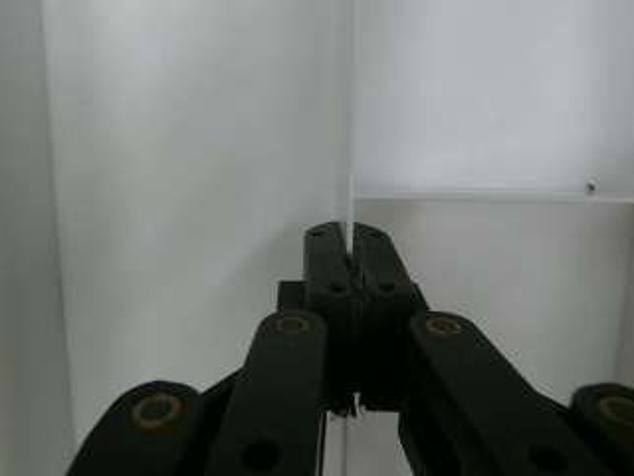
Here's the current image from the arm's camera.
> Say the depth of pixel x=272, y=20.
142 millimeters
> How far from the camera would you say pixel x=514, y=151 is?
149 millimeters
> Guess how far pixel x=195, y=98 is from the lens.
151 millimeters
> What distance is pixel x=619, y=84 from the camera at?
142 millimeters
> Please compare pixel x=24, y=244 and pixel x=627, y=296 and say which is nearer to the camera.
pixel x=24, y=244
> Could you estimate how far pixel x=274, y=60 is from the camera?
145 millimeters
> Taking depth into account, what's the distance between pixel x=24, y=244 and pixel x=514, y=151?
168 millimeters
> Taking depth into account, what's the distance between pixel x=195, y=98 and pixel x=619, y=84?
142 millimeters
